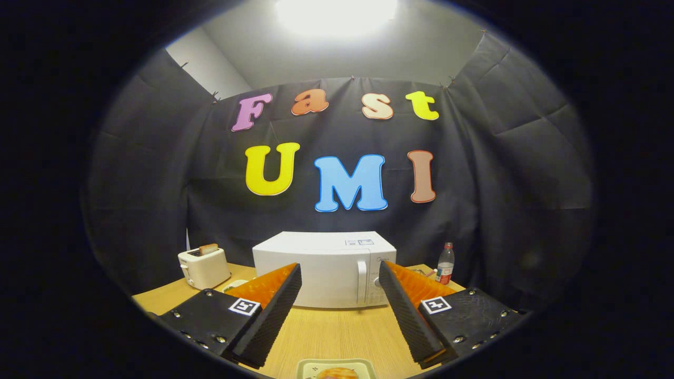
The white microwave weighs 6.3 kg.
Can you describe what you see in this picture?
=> An open gripper with orange and black fingers faces a wooden table holding a white microwave, a toaster, a bottle and a tray of food, with colourful letters spelling "Fast UMI" on a black curtain behind.
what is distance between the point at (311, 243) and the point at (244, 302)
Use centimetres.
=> The estimated distance from the point at (244, 302) to the point at (311, 243) is 46.2 cm.
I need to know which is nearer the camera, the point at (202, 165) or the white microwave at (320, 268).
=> In the comparison between the point at (202, 165) and the white microwave at (320, 268), the closer to the camera is the white microwave at (320, 268).
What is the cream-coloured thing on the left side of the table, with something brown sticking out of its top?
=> A toaster
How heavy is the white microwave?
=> 6.3 kg
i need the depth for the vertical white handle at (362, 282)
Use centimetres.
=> Measured from the camera, the vertical white handle at (362, 282) is 40.4 cm away.
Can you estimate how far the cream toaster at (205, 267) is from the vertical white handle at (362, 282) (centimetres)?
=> The Euclidean distance from the vertical white handle at (362, 282) to the cream toaster at (205, 267) measures 53.2 cm.
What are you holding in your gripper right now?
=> I'm not holding anything; the gripper is open and empty.
